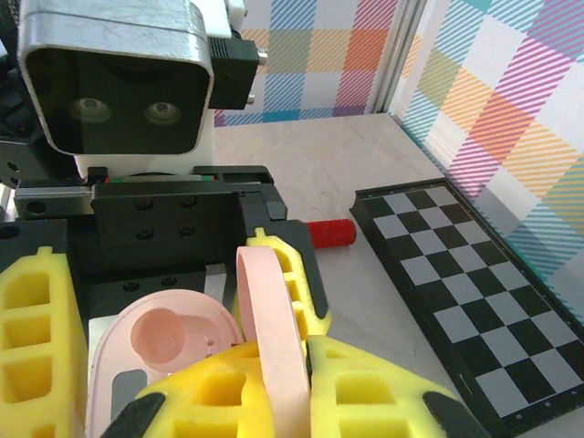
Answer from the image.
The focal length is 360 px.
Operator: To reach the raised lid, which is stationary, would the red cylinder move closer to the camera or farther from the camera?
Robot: closer
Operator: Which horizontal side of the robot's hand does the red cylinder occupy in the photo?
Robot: right
